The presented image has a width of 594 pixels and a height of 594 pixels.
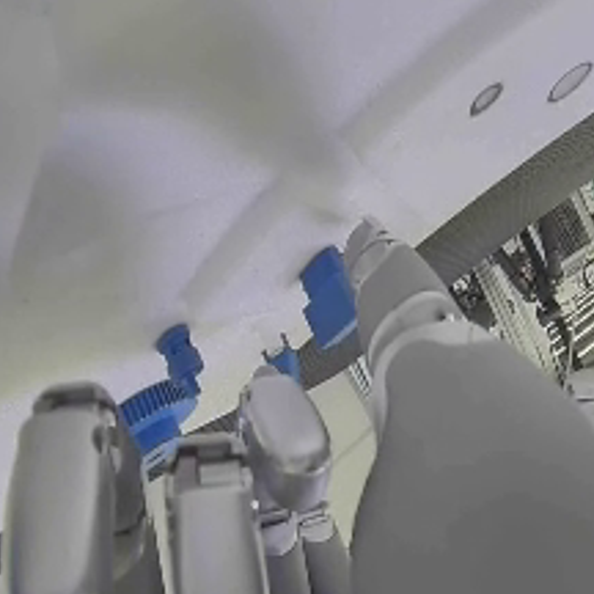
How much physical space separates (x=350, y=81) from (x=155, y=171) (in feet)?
0.156

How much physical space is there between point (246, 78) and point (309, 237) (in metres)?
0.076

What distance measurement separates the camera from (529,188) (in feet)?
0.997

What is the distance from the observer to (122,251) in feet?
0.298

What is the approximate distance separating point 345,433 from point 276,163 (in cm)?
134.4

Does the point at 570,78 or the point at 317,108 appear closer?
the point at 317,108

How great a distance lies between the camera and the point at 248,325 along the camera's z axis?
19.0 centimetres

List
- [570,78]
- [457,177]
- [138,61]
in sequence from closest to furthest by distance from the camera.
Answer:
[138,61], [570,78], [457,177]

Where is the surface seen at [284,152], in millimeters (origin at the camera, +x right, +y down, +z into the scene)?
(-4, -31, 98)

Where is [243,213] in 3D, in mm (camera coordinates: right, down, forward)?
(-16, -20, 110)

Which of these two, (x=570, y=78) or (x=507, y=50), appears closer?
(x=507, y=50)

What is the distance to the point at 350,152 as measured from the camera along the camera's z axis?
0.112 metres

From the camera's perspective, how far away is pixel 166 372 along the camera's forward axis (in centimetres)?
16.9

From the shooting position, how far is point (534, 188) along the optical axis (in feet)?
1.040

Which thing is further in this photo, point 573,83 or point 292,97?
point 573,83

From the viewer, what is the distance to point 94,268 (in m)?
0.088

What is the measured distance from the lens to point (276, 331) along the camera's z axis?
22.2 cm

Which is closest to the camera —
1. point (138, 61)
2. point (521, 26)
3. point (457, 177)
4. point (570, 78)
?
point (138, 61)

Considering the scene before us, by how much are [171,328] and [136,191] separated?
0.068 metres

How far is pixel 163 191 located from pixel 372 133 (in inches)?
2.19

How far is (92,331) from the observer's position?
0.106 metres

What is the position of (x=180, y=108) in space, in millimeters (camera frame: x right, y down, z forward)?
(-23, -29, 70)

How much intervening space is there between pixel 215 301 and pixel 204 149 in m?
0.069
